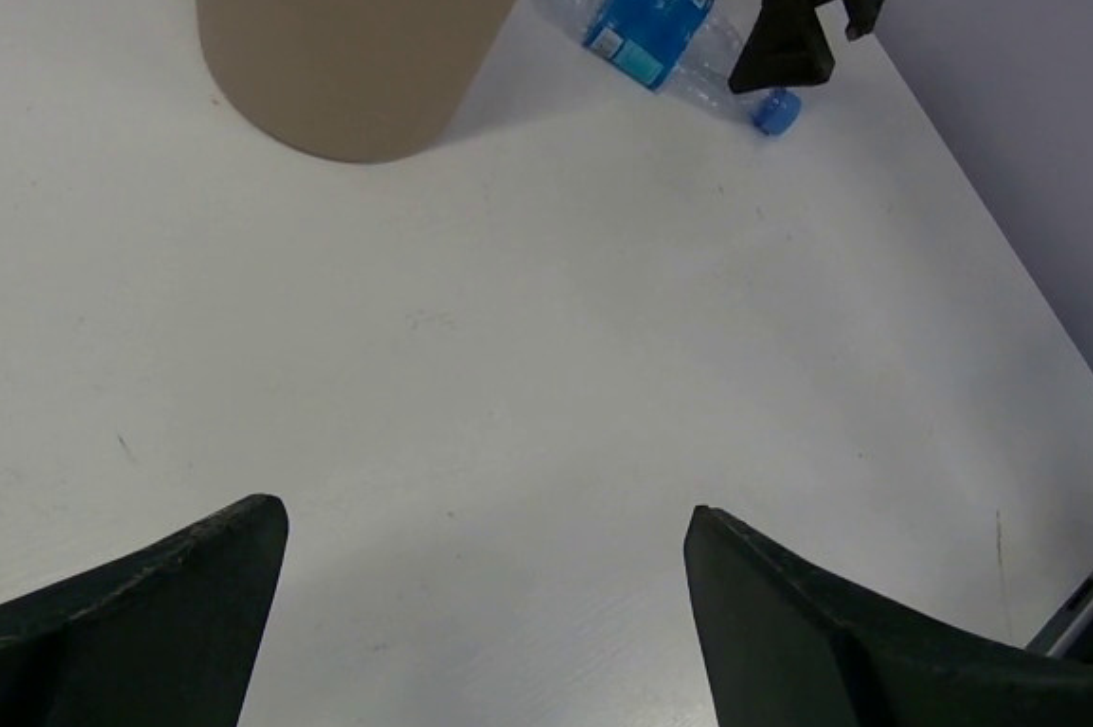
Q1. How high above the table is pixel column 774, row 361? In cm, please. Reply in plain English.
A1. Its height is 0.0 cm.

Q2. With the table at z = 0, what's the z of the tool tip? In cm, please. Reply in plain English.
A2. The drop is 23.8 cm.

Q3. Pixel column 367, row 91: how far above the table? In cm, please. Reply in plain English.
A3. It's 7.2 cm up.

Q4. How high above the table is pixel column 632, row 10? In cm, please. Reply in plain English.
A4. Its height is 3.2 cm.

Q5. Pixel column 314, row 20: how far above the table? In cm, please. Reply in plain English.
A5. It's 11.2 cm up.

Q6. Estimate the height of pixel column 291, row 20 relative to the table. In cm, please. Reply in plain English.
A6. Its height is 10.2 cm.

